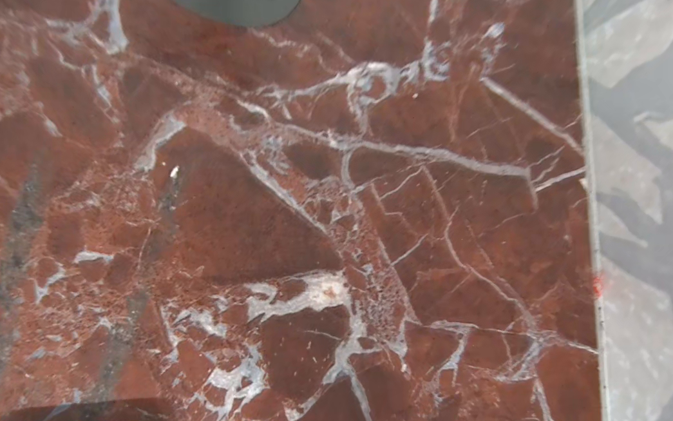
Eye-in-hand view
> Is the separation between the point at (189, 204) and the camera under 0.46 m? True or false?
True
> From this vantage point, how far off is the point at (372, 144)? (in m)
0.241 m
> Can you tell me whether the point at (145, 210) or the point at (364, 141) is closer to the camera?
The point at (145, 210)
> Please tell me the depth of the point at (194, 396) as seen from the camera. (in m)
0.185 m
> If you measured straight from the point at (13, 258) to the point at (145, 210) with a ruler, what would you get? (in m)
0.053 m
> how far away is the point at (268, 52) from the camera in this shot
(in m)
0.235 m
